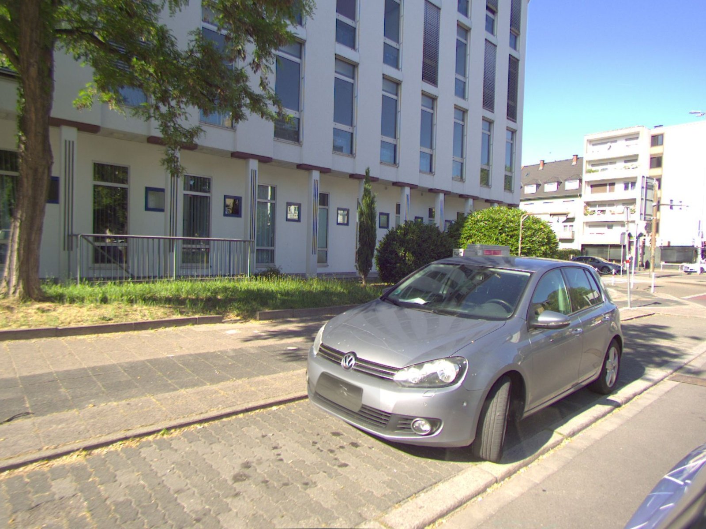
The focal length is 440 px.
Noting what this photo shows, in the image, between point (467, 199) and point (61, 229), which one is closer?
point (61, 229)

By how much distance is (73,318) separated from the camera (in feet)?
20.2

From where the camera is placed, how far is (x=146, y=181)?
38.7ft

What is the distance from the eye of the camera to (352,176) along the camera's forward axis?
17.2m

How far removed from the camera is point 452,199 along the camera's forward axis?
22056mm

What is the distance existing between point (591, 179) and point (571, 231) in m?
7.53

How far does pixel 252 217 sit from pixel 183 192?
7.08ft

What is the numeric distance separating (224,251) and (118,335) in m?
7.77

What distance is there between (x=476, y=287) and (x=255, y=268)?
869 cm

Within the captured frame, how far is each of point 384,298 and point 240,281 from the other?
647 cm

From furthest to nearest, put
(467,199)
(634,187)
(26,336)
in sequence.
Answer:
(634,187) → (467,199) → (26,336)

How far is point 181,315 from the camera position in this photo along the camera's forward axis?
6963mm

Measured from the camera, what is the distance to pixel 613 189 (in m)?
62.1

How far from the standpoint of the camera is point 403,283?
478 centimetres

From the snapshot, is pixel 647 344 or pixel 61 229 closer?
pixel 647 344

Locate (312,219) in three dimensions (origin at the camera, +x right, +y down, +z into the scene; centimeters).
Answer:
(-136, -143, 1442)

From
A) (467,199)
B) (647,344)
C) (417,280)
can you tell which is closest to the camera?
(417,280)

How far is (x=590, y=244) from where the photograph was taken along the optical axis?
2530 inches

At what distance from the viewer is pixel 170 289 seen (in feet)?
28.4

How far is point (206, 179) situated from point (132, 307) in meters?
7.03

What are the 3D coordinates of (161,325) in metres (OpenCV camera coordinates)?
(-3.02, 0.92, 6.75)

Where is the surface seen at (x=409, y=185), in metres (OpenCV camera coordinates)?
(2.25, -3.07, 17.79)
